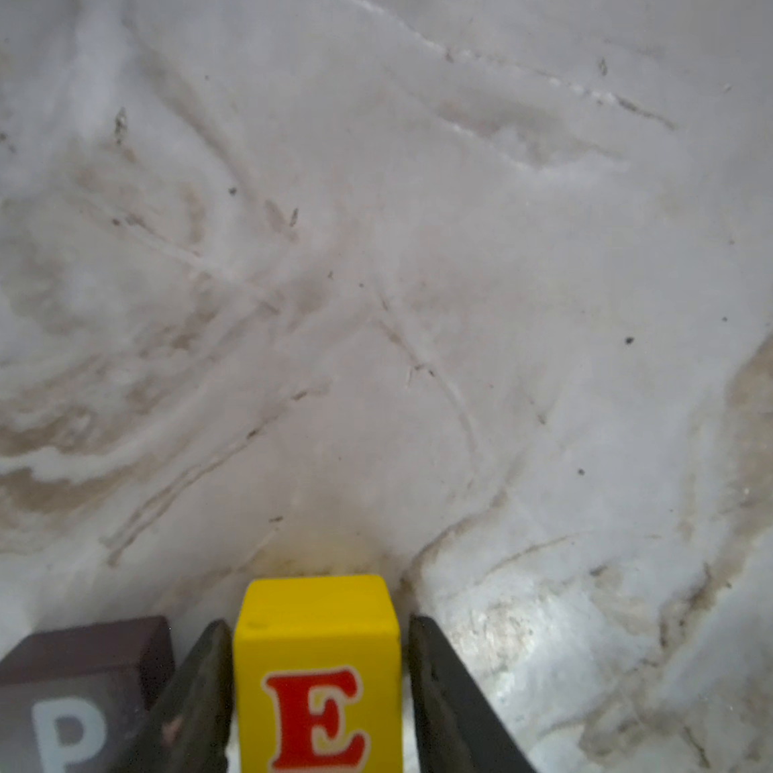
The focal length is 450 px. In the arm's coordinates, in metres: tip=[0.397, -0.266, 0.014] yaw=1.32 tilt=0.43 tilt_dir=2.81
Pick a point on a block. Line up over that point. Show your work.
Block: pixel (317, 634)
Going straight down, the gripper lands at: (325, 642)
Offset right in the image ≈ -0.002 m
Offset up in the image ≈ 0.012 m
Image right, in the arm's axes = (cos(yaw), sin(yaw)) = (cos(1.32), sin(1.32)) = (0.248, 0.969)
Image up, in the arm's axes = (-sin(yaw), cos(yaw)) = (-0.969, 0.248)
Move = offset right * image right + offset up * image up = -0.002 * (0.248, 0.969) + 0.012 * (-0.969, 0.248) = (-0.012, 0.001) m
Goal = tip + move = (0.397, -0.266) + (-0.012, 0.001) = (0.385, -0.265) m
Distance to move = sqrt((-0.012)^2 + 0.001^2) = 0.012 m
Lined up already (within 0.02 m)? 0.012 < 0.02, so yes
